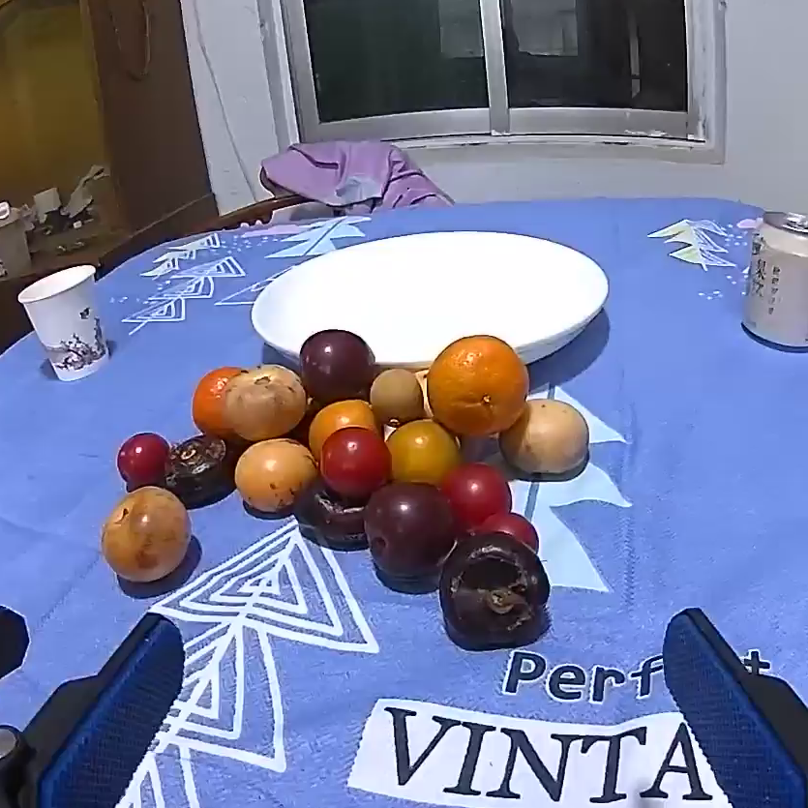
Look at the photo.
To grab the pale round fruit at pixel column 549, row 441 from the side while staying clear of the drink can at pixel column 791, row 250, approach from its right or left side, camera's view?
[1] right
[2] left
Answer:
2
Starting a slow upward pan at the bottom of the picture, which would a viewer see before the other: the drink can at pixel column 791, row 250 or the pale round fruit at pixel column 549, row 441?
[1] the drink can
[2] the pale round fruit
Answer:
2
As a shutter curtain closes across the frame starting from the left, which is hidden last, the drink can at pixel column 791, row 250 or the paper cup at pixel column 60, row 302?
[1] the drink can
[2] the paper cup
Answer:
1
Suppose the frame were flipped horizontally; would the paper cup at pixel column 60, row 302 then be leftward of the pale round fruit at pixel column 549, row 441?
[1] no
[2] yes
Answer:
1
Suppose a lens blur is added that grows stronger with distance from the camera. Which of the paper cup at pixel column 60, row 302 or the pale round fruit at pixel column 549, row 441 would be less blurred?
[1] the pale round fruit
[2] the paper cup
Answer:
1
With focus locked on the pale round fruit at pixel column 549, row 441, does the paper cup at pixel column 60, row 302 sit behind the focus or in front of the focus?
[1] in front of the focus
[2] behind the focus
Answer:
2
